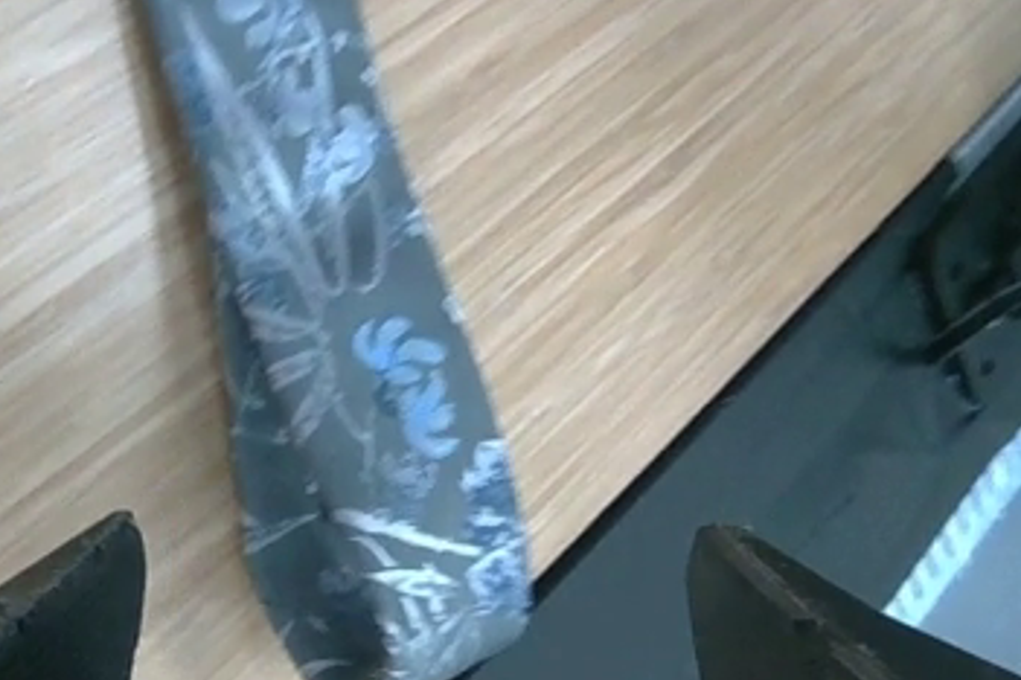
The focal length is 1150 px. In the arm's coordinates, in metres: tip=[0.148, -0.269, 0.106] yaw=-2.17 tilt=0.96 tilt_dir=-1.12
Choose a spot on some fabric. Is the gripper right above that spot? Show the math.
Fabric: at (376, 489)
Going straight down, the gripper lands at: (143, 443)
Error right in the image ≈ 0.028 m
Error up in the image ≈ -0.005 m
Image right, in the arm's axes = (cos(yaw), sin(yaw)) = (cos(-2.17), sin(-2.17)) = (-0.564, -0.826)
Image up, in the arm's axes = (-sin(yaw), cos(yaw)) = (0.826, -0.564)
Move = error right × image right + error up × image up = 0.028 × (-0.564, -0.826) + (-0.005) × (0.826, -0.564) = (-0.020, -0.020) m
New position = tip + move = (0.148, -0.269) + (-0.020, -0.020) = (0.128, -0.289) m
Length of the move = √((-0.020)² + (-0.020)²) = 0.028 m
Lined up (within 0.02 m)? 0.028 ≥ 0.02, so no
